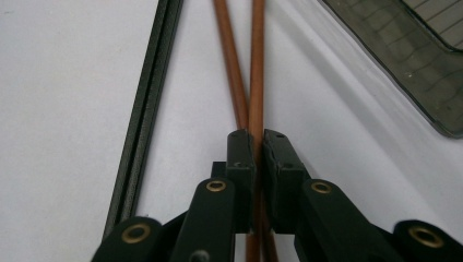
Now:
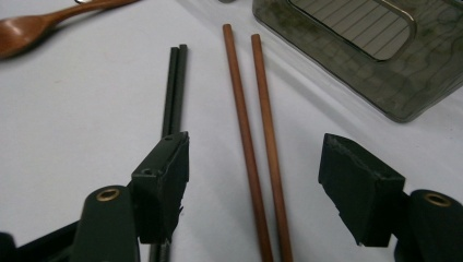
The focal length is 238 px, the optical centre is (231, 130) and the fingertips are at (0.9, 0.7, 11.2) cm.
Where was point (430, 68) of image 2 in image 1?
out of view
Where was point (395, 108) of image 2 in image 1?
[448, 117]
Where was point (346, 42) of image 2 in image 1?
[407, 12]
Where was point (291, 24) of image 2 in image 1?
out of view
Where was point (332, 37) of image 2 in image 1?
[388, 1]
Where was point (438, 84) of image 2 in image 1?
out of view
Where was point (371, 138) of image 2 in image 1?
[406, 151]
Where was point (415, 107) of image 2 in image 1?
out of view
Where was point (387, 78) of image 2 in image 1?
[449, 72]
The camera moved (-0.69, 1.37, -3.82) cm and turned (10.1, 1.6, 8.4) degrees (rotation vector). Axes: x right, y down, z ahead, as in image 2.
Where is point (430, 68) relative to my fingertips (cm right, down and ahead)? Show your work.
In image 1: out of view, so can't triangulate
Estimated depth ≈ 12.2 cm
Right of the camera ≈ 10.3 cm
Down from the camera ≈ -3.3 cm
From the fingertips = (right, down, depth) - fingertips = (10.3, -3.3, 12.2) - (0.9, 0.7, 11.2) = (9.4, -4.0, 1.0) cm
Between the fingers? no
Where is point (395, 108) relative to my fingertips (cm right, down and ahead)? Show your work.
In image 1: (448, 117)
Lens distortion: small
Corrected for the turn = (448, 117) rotated by (-10.1, -1.6, -8.4) degrees = (434, 128)
Disparity in x = 434 - 395 = 39 px
Pixels from centre = 434 - 231 = 203 px
Depth = (focal length · move right - pixels from centre · move ahead) / disparity = (238 · (-0.69) - 203 · (-3.82)) / 39 = (-164.22 - (-775.46)) / 39 = 611.24 / 39 = 15.7 cm
Right of the camera ≈ 11.0 cm
Down from the camera ≈ -1.5 cm
From the fingertips = (right, down, depth) - fingertips = (11.0, -1.5, 15.7) - (0.9, 0.7, 11.2) = (10.1, -2.2, 4.5) cm
Between the fingers? no
